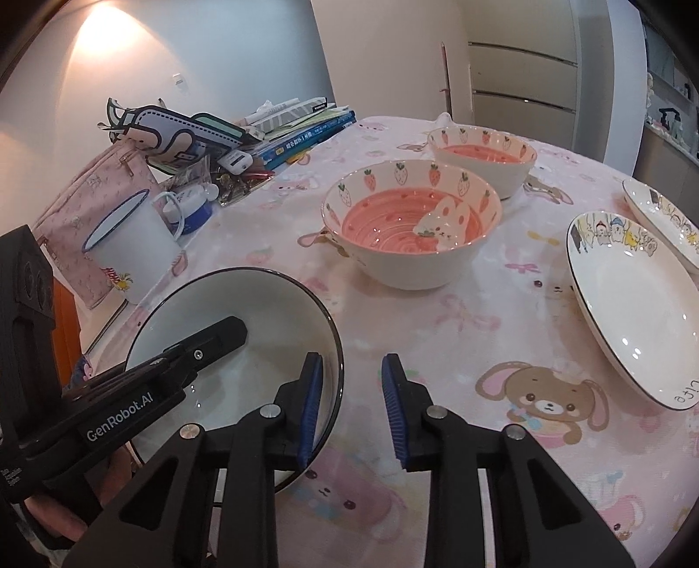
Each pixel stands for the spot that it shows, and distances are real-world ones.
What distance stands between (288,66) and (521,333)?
3.550 metres

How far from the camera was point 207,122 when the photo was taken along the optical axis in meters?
0.306

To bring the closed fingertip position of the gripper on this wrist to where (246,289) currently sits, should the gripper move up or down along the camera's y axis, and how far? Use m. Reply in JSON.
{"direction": "up", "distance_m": 0.038}

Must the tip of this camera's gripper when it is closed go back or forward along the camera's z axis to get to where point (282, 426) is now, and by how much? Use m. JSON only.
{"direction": "back", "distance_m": 0.057}

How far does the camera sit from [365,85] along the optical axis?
4.384 feet

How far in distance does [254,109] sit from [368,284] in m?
2.887

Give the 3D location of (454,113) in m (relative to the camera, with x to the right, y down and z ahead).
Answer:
(0.574, -0.970, 1.144)

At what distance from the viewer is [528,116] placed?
794 millimetres

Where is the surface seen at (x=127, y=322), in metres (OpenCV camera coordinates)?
(-0.236, 0.033, 0.214)

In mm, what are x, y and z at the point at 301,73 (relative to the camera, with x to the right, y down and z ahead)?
(-596, -2749, 2516)

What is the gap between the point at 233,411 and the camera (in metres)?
0.141

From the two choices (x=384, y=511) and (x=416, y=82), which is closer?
(x=384, y=511)

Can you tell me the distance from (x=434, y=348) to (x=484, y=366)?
0.111ft

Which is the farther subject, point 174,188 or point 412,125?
point 412,125

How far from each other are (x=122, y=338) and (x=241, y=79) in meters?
2.816

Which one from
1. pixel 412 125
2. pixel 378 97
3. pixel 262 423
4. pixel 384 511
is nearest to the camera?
pixel 262 423

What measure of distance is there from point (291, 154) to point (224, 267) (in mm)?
277

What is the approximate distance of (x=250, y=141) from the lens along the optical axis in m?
0.387

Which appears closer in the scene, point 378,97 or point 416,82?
point 416,82

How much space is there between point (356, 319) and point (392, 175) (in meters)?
0.123

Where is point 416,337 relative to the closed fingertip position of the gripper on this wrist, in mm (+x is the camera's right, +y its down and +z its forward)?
(41, -8, 32)

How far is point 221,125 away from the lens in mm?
326

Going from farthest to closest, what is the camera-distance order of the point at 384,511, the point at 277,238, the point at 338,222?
1. the point at 277,238
2. the point at 338,222
3. the point at 384,511

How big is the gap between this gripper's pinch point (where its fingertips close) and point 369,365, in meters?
0.029

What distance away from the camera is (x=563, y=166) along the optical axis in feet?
0.949

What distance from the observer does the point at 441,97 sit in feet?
3.775

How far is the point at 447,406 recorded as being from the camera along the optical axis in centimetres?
13.0
